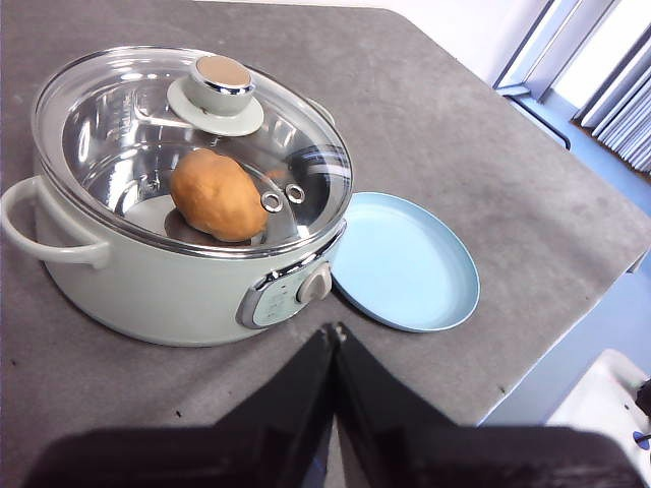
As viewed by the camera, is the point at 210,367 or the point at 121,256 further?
the point at 210,367

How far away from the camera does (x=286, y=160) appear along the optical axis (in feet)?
1.489

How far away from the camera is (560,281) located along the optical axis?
0.640 m

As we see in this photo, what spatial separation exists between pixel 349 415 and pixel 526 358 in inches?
18.95

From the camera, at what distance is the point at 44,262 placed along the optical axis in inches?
15.97

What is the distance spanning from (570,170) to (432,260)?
0.484 metres

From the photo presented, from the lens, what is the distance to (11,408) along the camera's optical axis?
32.4 centimetres

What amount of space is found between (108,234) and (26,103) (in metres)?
0.334

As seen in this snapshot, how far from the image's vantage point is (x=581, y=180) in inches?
34.18

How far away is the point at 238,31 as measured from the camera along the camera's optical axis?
786 mm

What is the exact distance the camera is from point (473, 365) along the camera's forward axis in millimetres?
485

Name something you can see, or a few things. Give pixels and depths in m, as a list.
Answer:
- potato (216, 194): 0.378 m
- lid (194, 153): 0.408 m

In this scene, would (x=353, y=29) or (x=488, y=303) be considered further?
(x=353, y=29)

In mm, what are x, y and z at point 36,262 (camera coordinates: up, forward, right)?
(-16, 402, -257)

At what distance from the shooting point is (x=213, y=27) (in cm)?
76.4

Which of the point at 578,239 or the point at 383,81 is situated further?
the point at 383,81

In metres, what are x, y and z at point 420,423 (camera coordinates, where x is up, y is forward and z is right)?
(-0.031, 0.079, 0.015)

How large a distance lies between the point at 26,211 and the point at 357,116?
0.482 m
